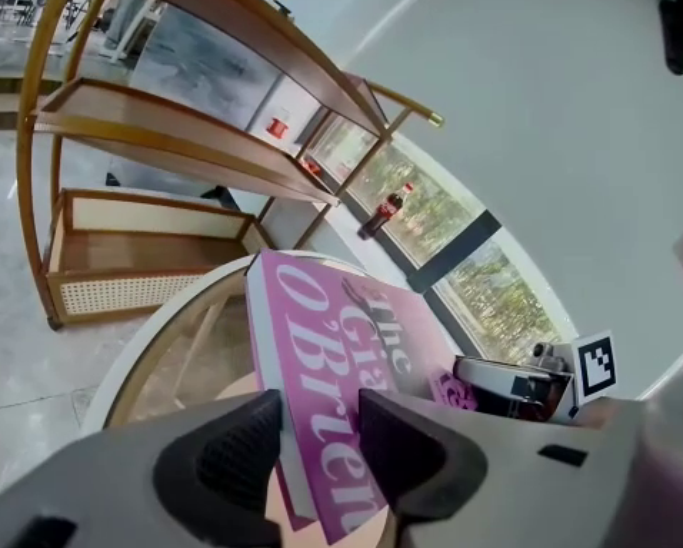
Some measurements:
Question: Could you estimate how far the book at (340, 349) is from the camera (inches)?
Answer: 4.4in

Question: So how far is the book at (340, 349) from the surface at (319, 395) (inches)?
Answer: 1.1in

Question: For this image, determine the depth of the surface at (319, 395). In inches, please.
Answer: 3.7in

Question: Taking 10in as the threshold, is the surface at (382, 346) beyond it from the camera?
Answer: no

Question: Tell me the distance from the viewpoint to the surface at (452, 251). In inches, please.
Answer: 27.8in

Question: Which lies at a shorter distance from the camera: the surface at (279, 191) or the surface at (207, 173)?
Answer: the surface at (207, 173)

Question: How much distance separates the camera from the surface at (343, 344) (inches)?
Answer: 4.6in

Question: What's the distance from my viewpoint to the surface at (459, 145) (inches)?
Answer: 24.7in

